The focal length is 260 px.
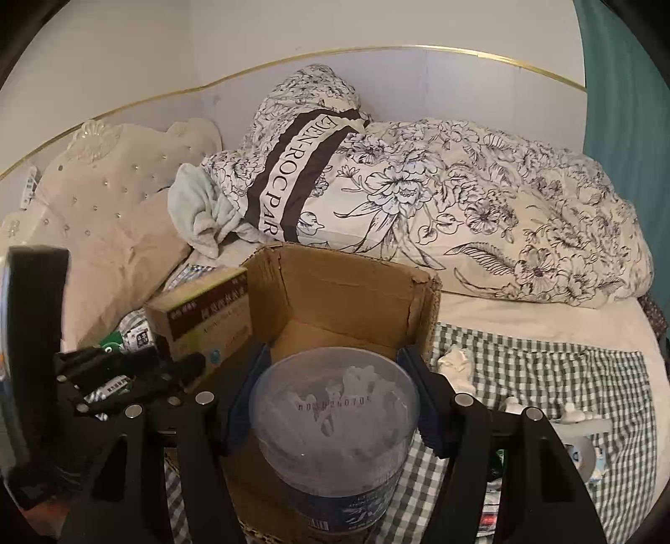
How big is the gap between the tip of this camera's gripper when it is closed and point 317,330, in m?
0.274

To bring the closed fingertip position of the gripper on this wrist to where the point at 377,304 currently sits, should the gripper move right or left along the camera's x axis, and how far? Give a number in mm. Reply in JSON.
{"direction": "right", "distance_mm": 52}

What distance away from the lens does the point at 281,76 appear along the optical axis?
986mm

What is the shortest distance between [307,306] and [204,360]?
0.710 ft

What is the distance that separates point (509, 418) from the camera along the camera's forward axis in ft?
0.207

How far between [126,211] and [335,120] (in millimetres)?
1073

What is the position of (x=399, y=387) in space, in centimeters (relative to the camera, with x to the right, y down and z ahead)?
(2.5, 4.1, 9.0)

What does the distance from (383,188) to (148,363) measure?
0.414 metres

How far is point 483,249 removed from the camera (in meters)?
0.380

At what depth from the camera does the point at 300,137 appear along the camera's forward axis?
0.458m

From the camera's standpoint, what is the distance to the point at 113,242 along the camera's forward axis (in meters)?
0.483

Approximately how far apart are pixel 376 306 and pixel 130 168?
1.318 meters

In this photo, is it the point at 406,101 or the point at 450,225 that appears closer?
the point at 450,225

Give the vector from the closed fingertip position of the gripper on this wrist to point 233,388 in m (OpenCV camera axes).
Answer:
(-0.036, 0.001, -0.050)

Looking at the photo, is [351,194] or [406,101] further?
[406,101]

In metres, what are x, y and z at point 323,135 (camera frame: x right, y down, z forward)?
(-0.023, -0.295, 0.466)

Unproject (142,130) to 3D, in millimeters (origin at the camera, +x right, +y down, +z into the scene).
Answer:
(-995, -779, 886)

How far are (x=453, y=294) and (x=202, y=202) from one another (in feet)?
2.059

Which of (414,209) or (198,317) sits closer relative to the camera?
(198,317)

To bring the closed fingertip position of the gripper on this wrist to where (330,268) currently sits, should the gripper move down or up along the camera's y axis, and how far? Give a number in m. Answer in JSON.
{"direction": "up", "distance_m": 0.052}

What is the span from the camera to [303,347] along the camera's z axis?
1.233ft

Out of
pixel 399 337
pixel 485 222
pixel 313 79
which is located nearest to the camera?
pixel 399 337

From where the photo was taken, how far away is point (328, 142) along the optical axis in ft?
1.508

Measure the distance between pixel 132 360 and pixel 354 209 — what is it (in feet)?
1.250

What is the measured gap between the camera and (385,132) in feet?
2.147

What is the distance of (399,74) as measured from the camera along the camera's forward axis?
797 millimetres

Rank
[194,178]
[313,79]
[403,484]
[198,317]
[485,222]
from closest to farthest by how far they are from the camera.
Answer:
[198,317], [403,484], [485,222], [194,178], [313,79]
